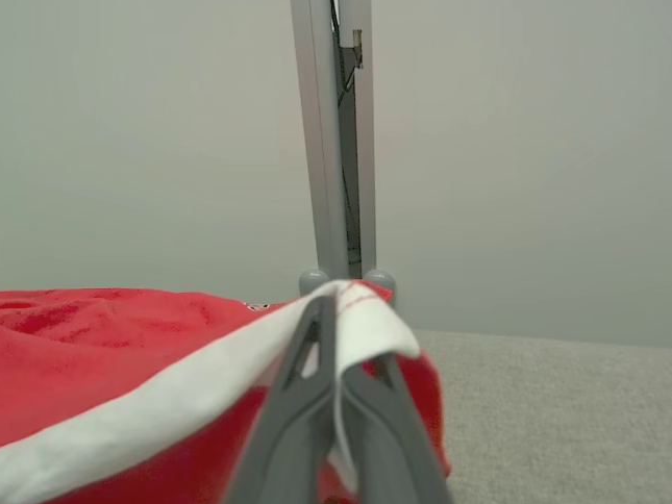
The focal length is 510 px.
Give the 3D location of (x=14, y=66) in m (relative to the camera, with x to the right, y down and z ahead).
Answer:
(-0.352, -0.204, 0.571)

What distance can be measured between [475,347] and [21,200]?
0.606 metres

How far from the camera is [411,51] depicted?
0.483m

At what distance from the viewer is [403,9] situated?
47.0 cm

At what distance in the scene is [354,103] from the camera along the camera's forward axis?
0.526 m

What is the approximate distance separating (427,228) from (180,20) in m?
0.324

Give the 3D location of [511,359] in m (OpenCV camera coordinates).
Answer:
(0.100, 0.061, 0.287)

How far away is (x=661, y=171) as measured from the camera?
0.476 metres

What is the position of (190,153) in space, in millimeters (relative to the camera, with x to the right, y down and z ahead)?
(-160, -109, 575)

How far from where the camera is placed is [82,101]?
0.573 meters

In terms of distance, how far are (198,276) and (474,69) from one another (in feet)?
1.307

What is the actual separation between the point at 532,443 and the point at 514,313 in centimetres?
37.8

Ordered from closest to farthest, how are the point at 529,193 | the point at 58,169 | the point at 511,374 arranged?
1. the point at 511,374
2. the point at 529,193
3. the point at 58,169

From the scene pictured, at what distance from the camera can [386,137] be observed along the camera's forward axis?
526 mm

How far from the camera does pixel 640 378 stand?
26.6 centimetres

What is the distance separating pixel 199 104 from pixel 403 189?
231mm

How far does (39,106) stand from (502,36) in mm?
499

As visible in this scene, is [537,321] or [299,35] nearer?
[299,35]

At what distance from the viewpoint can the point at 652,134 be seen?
464mm

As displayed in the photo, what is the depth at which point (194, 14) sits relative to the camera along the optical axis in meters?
0.507

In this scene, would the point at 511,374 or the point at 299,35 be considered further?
the point at 299,35

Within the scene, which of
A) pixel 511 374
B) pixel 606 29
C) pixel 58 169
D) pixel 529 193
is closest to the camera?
pixel 511 374
